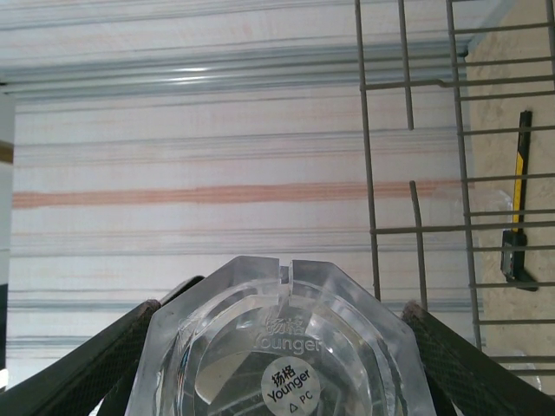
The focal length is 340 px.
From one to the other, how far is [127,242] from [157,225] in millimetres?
72

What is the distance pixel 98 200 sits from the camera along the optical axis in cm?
72.0

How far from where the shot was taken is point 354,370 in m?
0.081

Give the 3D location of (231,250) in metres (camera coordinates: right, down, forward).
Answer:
(-0.088, 0.091, 0.689)

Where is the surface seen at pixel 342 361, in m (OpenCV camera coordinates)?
(0.016, 0.038, 0.083)

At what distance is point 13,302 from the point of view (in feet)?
2.364

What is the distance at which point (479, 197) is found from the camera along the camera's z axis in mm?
570

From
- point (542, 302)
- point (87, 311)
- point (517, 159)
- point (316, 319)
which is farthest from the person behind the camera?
point (87, 311)

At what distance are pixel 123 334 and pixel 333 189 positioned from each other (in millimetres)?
617

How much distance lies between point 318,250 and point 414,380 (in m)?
0.601

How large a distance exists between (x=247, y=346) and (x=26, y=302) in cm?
83.5

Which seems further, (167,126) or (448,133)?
(167,126)

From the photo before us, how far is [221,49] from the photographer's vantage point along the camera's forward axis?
645 mm

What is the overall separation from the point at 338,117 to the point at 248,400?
65.2cm

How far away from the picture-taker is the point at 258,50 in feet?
2.146

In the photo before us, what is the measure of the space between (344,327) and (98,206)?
74.6 centimetres

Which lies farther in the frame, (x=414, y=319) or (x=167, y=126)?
(x=167, y=126)

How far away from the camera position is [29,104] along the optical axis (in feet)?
2.434

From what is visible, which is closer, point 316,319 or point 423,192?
point 316,319

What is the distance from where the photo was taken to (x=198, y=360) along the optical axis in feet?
0.280

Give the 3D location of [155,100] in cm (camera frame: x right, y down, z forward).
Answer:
(-25.3, -22.2, 71.9)

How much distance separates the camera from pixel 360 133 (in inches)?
26.55

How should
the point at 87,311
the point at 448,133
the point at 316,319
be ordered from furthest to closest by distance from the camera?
1. the point at 87,311
2. the point at 448,133
3. the point at 316,319
